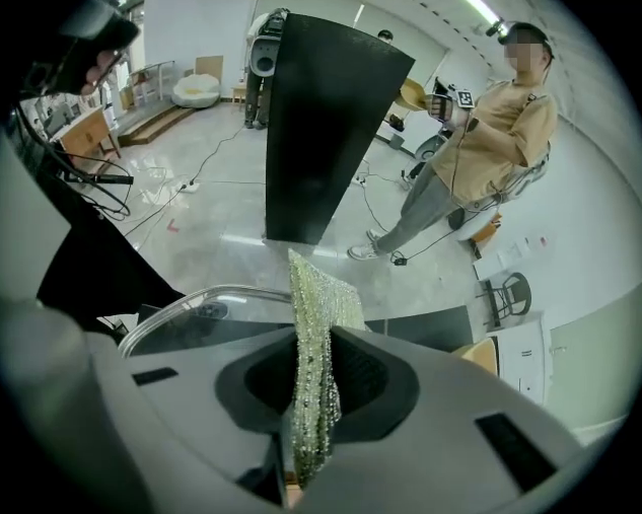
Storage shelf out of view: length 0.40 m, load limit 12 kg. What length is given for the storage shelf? The storage shelf's length is given as 0.40 m.
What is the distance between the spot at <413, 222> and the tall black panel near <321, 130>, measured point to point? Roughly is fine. 0.65 m.
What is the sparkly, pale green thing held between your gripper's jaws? It looks like a piece of glittery cloth.
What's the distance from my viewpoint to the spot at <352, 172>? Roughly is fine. 0.56 m.
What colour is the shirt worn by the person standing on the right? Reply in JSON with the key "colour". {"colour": "tan"}
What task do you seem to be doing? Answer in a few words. Handling a piece of cloth.
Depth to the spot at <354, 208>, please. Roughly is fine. 1.42 m.
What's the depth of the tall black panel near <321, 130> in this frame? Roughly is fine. 0.41 m.
